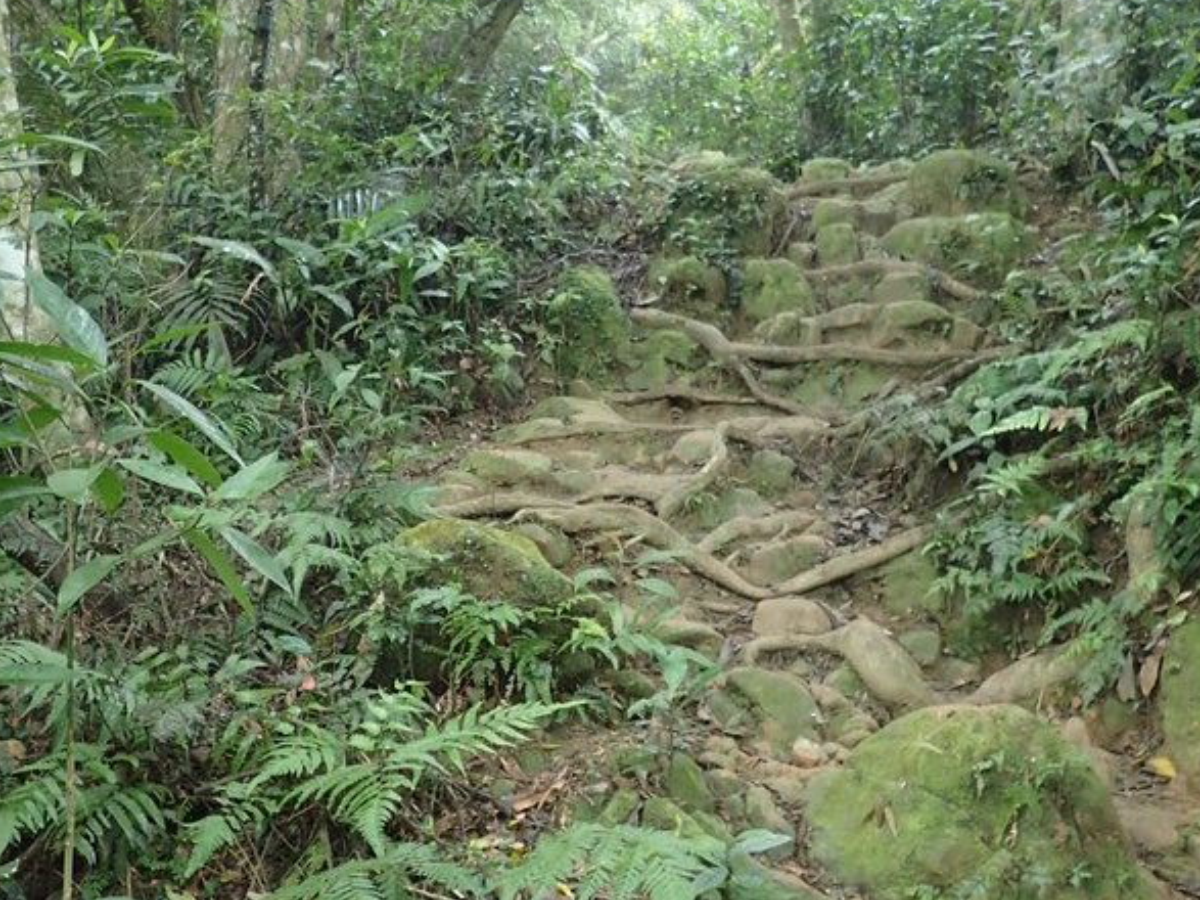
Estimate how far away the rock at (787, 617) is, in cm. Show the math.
Edges: (751, 618), (832, 618)
Real size ≈ 33.1 cm
Size in pixels = 832 − 751 = 81 px
Focal length ≈ 1260 px
Distance from the camera = focal length × real size / size in pixels = 1260 × 33.1 / 81 = 514.9 cm
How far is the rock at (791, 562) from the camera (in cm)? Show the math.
Edges: (742, 572), (829, 544)
Real size ≈ 40.5 cm
Size in pixels = √((829 − 742)² + (572 − 544)²) = 91 px
Distance from the camera = focal length × real size / size in pixels = 1260 × 40.5 / 91 = 560.8 cm
